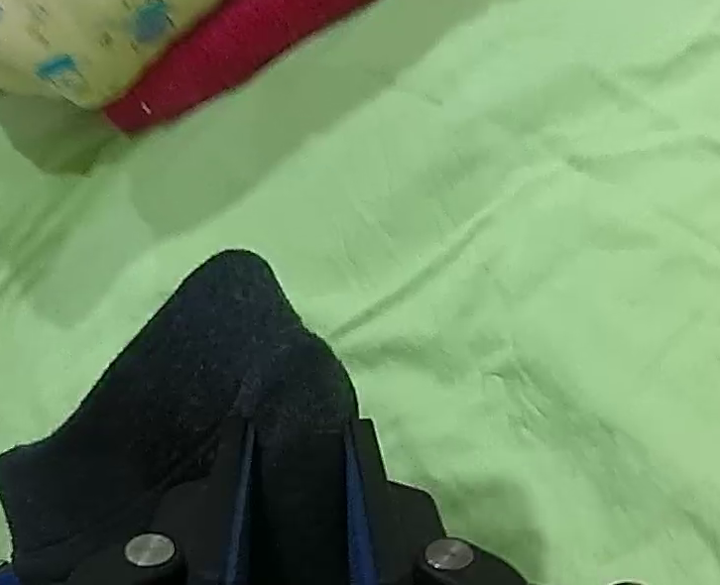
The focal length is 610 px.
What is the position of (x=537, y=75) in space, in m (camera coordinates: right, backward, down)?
(0.076, -0.237, -0.089)

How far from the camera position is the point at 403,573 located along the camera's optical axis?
0.247ft

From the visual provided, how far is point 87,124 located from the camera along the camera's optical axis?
14.73 inches

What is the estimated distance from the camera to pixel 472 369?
0.20m

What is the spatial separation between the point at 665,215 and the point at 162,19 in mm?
259

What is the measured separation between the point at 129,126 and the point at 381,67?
0.567ft

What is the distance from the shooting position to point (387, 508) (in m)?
0.09

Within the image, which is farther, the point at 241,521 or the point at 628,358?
the point at 628,358

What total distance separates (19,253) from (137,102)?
11.9 cm

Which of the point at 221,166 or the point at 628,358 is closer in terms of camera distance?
the point at 628,358

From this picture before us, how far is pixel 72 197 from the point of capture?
0.35m

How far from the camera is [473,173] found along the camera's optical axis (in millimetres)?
229

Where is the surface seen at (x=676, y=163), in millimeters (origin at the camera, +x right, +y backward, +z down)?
(113, -191, -44)

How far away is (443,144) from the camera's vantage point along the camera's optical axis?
24.3 cm

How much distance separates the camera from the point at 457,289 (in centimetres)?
21.0

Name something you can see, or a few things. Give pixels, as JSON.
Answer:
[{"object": "pants", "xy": [199, 358]}]

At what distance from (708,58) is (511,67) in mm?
87

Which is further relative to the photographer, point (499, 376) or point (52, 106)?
point (52, 106)
